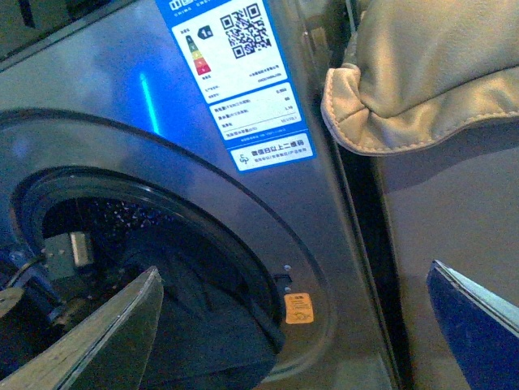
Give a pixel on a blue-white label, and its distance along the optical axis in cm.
column 244, row 81, 22cm
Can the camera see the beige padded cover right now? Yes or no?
Yes.
